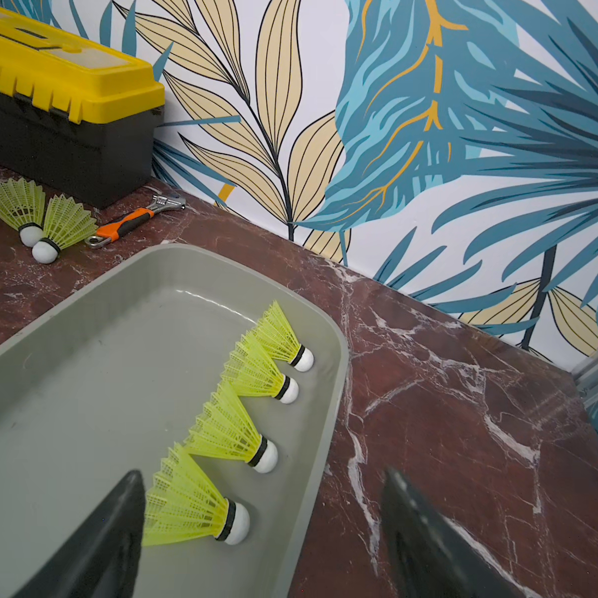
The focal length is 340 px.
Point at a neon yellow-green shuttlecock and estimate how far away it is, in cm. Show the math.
Location: (15, 198)
Edge pixels: (7, 223), (42, 189)
Apparent size = √((42 − 7)² + (223 − 189)²) = 49 px
Actual size ≈ 6.0 cm
Depth = focal length × actual size ÷ apparent size = 340 × 6.0 ÷ 49 = 41.6 cm
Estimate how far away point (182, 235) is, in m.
0.536
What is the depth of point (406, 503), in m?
0.079
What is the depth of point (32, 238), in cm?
42.3
